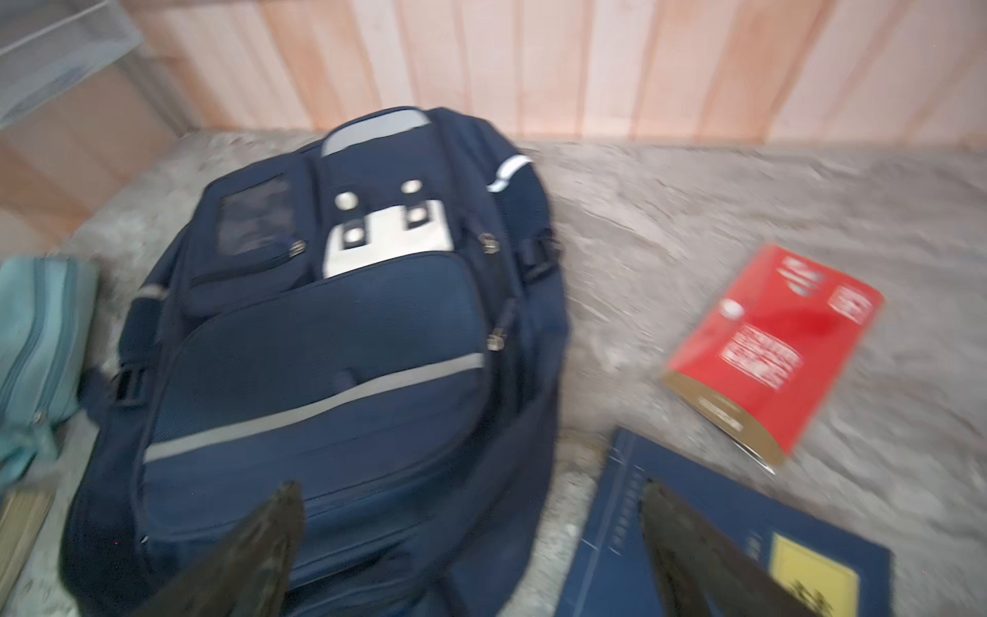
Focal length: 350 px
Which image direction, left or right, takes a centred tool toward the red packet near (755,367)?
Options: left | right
right
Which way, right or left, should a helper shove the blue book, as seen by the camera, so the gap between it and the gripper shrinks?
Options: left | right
left
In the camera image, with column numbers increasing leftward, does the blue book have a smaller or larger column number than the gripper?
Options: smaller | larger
smaller
